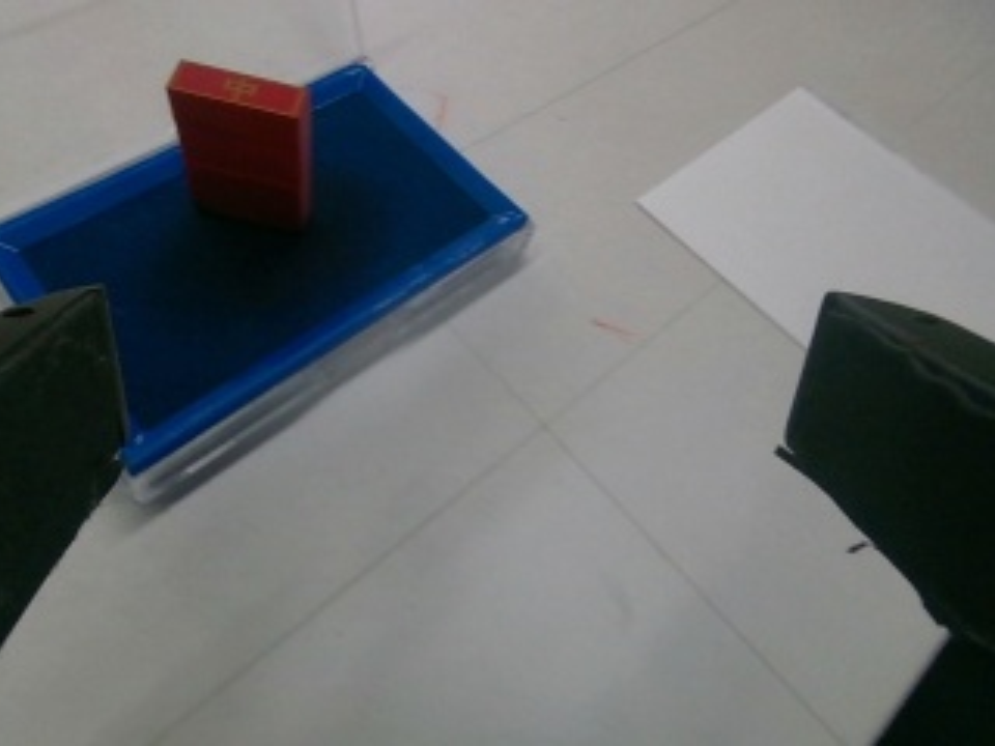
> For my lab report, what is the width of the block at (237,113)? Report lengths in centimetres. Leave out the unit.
3.3
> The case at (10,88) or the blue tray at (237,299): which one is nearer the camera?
blue tray
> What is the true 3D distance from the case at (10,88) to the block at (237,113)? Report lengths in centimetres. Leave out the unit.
12.0
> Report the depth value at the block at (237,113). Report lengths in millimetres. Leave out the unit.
160
